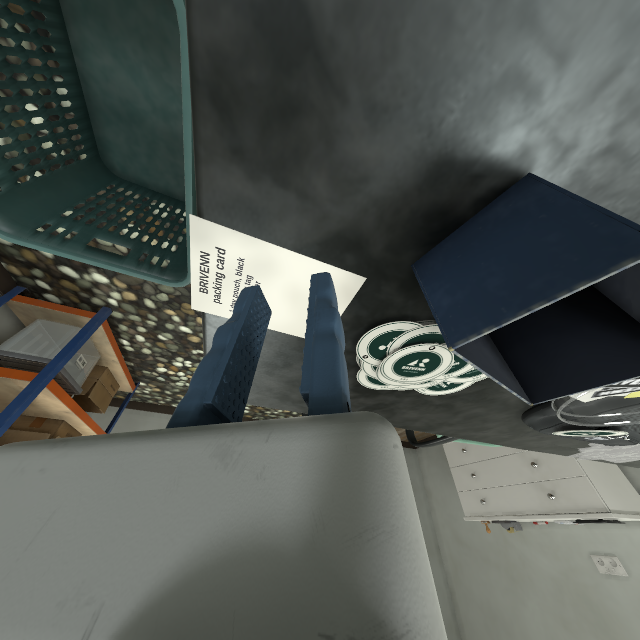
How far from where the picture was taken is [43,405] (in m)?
1.171

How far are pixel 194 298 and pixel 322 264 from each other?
0.134m

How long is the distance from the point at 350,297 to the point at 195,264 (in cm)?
14.2

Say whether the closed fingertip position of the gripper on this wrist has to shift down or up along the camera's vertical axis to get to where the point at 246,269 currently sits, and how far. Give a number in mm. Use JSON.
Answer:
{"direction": "up", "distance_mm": 26}

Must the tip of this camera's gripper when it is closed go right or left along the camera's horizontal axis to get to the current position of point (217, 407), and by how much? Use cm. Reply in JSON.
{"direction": "left", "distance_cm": 3.3}

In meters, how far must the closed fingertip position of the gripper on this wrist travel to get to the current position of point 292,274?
0.073

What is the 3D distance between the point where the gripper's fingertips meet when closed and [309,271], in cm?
6.8

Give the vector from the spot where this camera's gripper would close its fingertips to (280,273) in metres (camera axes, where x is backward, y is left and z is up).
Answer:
(-0.066, 0.032, 0.023)

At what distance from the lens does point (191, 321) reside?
1383 millimetres

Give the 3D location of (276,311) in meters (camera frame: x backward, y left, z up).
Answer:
(-0.237, 0.046, 0.009)

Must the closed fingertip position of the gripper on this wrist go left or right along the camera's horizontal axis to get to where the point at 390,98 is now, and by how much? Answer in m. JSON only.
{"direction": "right", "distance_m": 0.040}

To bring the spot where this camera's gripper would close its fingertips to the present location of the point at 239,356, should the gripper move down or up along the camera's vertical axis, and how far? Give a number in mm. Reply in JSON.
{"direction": "down", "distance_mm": 34}

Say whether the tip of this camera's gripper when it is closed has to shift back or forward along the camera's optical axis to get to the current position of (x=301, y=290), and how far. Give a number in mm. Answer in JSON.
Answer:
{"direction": "forward", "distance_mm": 80}

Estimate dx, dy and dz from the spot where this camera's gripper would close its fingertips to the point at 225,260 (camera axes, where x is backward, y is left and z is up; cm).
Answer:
(-5.7, 7.7, 3.3)

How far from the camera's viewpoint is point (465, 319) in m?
0.134

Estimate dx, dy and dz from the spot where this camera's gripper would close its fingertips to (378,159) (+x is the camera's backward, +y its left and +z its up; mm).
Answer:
(-3, -39, 80)

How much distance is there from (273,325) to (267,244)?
99 millimetres

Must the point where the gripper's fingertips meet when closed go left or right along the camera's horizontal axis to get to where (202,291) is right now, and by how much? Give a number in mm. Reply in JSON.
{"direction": "left", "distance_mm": 110}

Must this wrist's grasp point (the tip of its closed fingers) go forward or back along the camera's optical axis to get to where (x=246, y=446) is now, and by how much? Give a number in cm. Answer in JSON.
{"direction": "back", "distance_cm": 8.3}

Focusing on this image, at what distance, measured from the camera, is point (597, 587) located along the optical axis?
149.9 centimetres
